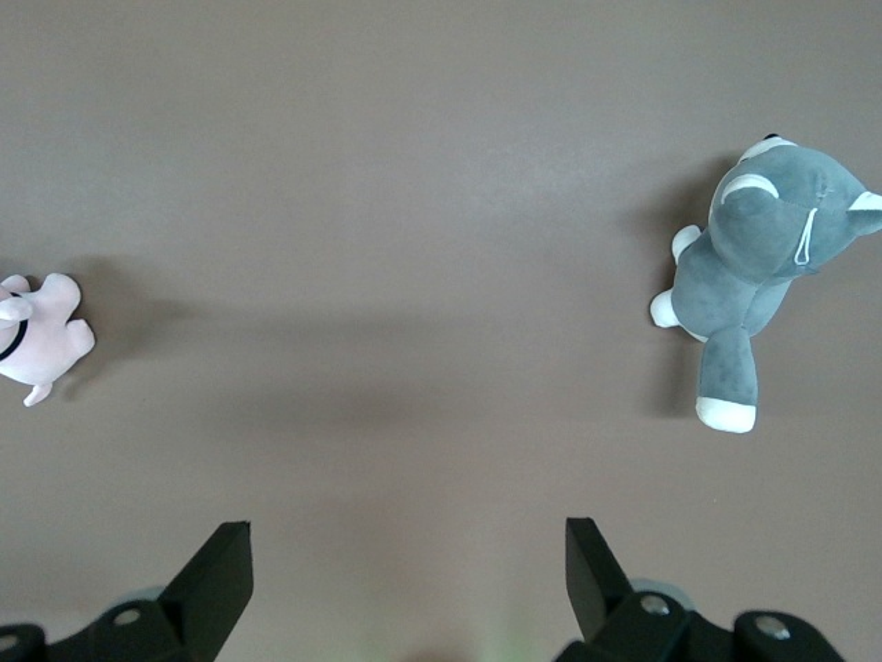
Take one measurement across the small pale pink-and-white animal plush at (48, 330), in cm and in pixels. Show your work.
Actual span ≈ 13.8 cm
Endpoints: (48, 276), (48, 396)
Span in the image = 396 - 276 = 120 px
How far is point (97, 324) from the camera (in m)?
0.615
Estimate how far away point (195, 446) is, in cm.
64.1
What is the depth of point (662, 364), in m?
0.605
